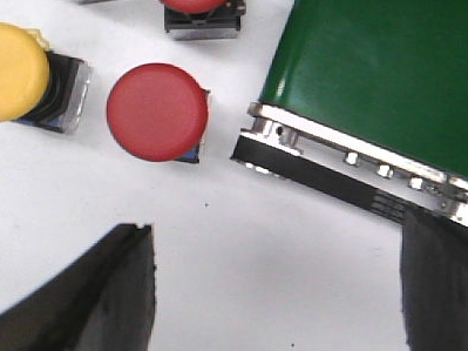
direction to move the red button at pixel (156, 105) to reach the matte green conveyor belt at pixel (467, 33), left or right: right
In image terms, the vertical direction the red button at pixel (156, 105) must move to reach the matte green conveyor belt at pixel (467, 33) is up.
